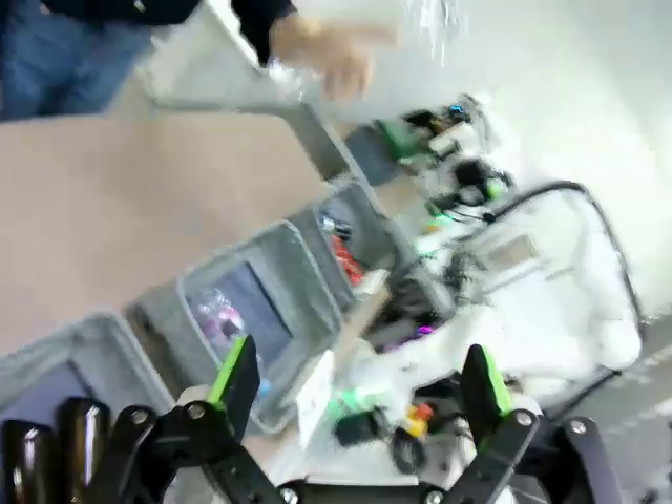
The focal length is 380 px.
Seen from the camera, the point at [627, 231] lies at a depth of 224.7 cm.
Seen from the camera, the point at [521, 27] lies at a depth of 212.6 cm.
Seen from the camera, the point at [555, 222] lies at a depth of 226.9 cm.
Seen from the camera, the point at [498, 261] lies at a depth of 232.8 cm.
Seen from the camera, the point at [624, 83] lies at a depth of 189.7 cm.
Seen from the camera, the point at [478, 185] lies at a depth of 59.5 cm.
